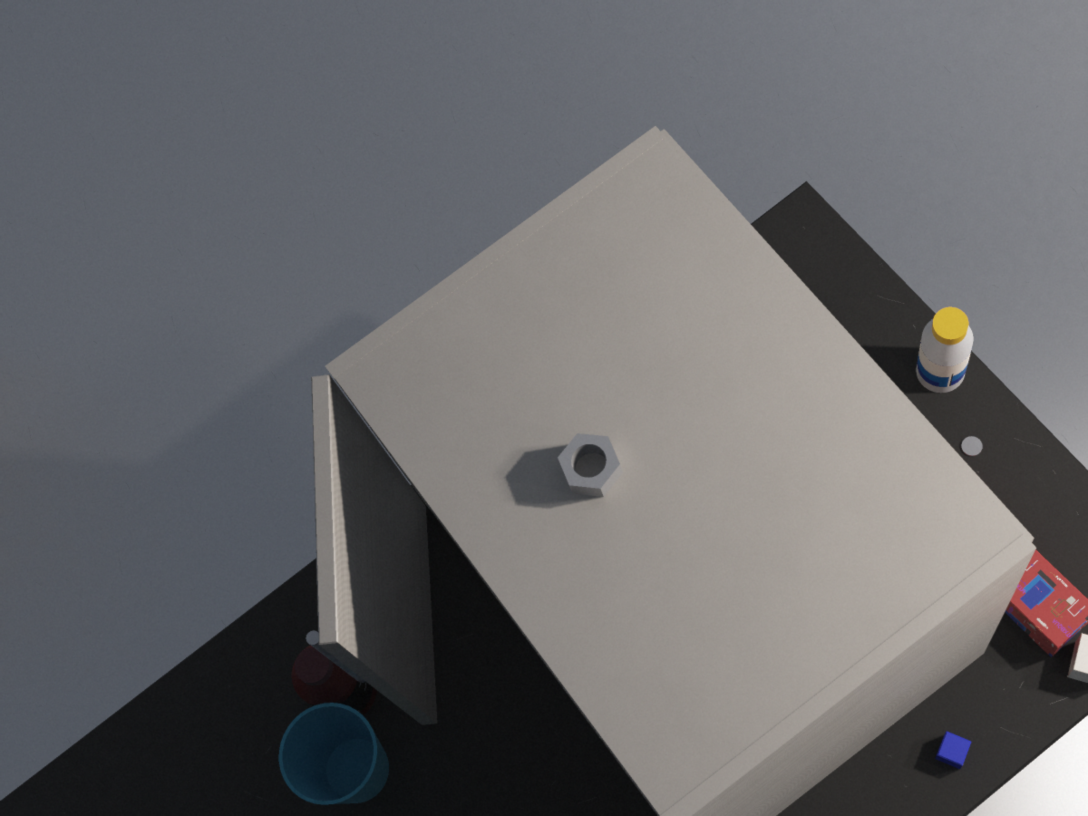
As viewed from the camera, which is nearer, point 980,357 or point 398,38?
point 980,357

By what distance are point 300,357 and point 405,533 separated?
0.987 m

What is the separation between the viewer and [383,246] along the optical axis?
2.450 metres

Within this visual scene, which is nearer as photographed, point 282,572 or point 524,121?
point 282,572

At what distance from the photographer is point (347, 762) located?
150.3 cm

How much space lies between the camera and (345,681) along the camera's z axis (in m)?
1.441

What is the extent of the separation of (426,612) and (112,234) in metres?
1.224

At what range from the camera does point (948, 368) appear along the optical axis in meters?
1.487

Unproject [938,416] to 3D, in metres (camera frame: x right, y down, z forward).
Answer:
(0.359, 0.008, 1.537)

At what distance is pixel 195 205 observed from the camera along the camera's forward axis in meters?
2.519

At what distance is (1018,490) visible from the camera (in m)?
1.504

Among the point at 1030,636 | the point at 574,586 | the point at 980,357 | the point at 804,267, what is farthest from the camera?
the point at 980,357

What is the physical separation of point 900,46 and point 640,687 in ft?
5.080

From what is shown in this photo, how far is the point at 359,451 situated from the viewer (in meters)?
1.323

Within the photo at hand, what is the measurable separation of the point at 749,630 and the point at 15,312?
1.666 m

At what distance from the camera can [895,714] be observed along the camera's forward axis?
4.601ft

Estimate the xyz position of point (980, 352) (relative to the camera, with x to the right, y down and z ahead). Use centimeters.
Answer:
(58.6, -7.5, 226.7)
